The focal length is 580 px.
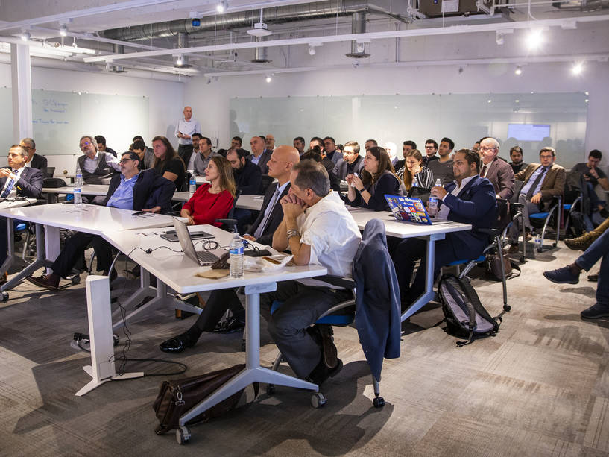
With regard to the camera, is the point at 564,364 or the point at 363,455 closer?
the point at 363,455

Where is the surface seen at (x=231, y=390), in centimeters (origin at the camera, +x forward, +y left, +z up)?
(294, 37, -81)

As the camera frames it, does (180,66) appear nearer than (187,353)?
No

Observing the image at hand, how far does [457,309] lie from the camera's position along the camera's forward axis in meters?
4.30

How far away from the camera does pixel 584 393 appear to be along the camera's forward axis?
10.9ft

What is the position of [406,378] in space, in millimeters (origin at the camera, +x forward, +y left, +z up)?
(3517, -620, -910)

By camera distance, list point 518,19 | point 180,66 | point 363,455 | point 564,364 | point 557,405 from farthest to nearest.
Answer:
1. point 180,66
2. point 518,19
3. point 564,364
4. point 557,405
5. point 363,455

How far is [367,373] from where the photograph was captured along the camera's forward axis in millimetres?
3596

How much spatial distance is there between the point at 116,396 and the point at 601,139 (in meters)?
9.46

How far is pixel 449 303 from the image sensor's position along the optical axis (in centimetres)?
432

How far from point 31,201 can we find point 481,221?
435 centimetres

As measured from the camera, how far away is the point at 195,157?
451 inches

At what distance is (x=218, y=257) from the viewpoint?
131 inches

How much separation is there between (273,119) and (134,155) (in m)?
8.47

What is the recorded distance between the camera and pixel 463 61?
1085cm

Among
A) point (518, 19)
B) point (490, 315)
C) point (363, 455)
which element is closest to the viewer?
point (363, 455)

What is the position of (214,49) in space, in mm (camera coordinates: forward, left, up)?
(9120, 1400, 2783)

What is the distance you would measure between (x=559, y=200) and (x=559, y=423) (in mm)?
5577

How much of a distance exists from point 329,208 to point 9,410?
6.49 ft

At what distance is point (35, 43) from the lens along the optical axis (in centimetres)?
1018

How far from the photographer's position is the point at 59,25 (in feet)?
29.2

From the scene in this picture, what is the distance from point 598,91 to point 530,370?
25.9 feet

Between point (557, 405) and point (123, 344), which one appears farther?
point (123, 344)
